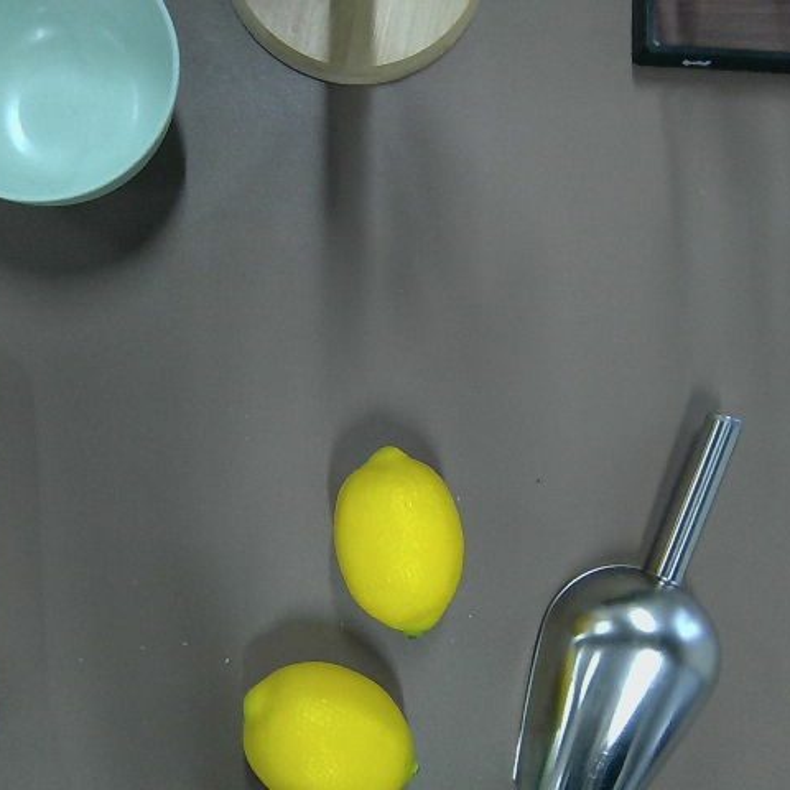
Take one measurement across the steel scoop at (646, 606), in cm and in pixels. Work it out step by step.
Physical size ≈ 7.6 cm
Edge pixels: (559, 591), (707, 617)
Size in pixels = √((707 - 559)² + (617 - 591)²) = 150 px
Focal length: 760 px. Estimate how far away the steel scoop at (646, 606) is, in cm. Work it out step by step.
Depth = focal length · physical size / size in pixels = 760 · 7.6 / 150 = 38.5 cm
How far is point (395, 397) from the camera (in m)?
0.421
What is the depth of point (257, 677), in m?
0.408
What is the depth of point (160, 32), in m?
0.376
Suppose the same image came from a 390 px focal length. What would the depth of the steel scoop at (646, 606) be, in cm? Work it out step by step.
Depth = focal length · physical size / size in pixels = 390 · 7.6 / 150 = 19.8 cm
